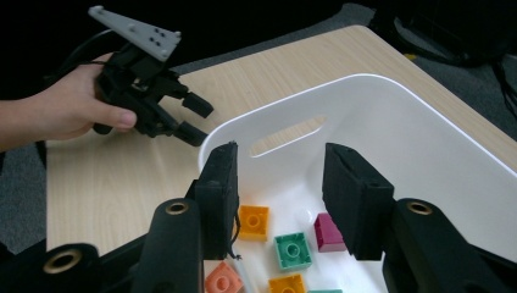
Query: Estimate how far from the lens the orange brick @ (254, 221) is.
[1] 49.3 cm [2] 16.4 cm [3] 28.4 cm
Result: 3
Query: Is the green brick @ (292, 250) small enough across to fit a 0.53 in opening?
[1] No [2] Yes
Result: 1
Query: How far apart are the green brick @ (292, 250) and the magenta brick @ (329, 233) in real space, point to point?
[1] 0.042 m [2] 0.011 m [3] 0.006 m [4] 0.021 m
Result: 1
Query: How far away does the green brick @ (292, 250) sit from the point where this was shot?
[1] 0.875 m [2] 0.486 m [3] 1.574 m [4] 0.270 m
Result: 4
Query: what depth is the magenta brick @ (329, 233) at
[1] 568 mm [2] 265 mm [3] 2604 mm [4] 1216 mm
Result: 2
